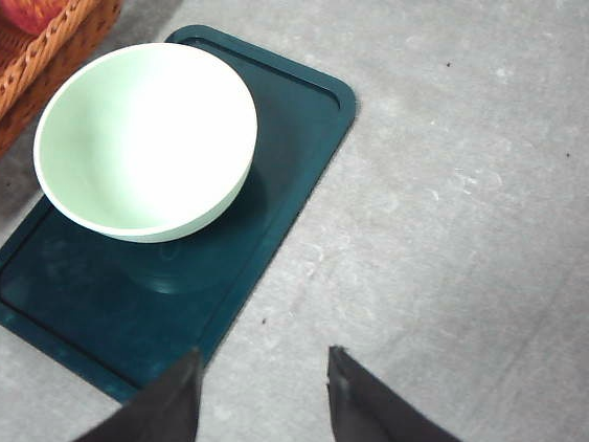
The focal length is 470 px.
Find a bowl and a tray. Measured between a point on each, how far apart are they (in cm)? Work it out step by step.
Bowl: at (145, 136), depth ≈ 33.7 cm
Tray: at (113, 308), depth ≈ 30.7 cm
Difference in the image plane ≈ 11.9 cm
Depth difference = 33.7 - 30.7 = 3.0 cm
Total distance = √(difference in the image plane² + depth difference²) = √(11.9² + 3.0²) = 12.3 cm
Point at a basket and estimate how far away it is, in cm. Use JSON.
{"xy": [27, 68], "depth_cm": 31.1}
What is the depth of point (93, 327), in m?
0.304
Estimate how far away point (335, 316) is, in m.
0.299
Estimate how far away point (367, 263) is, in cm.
31.0
